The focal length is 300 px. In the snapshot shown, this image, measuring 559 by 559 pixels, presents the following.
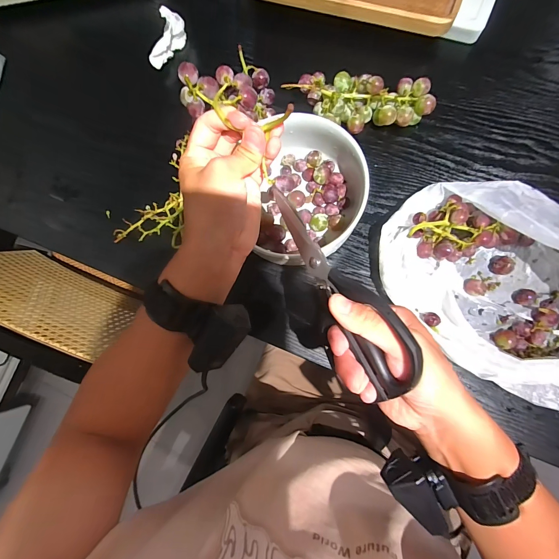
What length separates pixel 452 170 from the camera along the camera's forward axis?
1.322ft

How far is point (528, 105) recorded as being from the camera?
0.404 metres

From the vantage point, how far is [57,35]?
0.523 m

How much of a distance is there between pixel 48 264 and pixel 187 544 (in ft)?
2.084

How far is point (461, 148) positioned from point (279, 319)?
341 mm

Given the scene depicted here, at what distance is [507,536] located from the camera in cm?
22.9

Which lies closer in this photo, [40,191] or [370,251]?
[370,251]

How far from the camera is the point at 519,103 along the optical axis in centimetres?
40.6

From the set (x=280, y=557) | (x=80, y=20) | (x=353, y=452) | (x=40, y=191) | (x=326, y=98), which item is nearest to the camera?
(x=280, y=557)

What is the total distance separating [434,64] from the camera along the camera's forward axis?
46.2 centimetres

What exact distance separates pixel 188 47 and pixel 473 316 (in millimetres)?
602

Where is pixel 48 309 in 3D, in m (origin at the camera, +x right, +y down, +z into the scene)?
(-0.375, 0.049, 0.485)

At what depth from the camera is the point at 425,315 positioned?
36.4 centimetres

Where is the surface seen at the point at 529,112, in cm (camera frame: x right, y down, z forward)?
(33.7, -22.6, 40.3)

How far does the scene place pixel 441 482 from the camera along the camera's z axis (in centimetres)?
24.2

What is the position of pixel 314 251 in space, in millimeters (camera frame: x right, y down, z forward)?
(31, -25, 263)

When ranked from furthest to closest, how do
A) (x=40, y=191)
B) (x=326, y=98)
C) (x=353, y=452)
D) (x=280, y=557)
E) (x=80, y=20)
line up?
1. (x=80, y=20)
2. (x=40, y=191)
3. (x=326, y=98)
4. (x=353, y=452)
5. (x=280, y=557)

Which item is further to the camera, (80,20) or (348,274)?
(80,20)

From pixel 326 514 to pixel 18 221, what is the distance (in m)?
0.578

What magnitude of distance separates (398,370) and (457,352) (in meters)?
0.178

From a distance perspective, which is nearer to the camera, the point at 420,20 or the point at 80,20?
the point at 420,20

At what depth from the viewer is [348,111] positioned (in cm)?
40.6

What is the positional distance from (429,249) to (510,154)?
185 mm
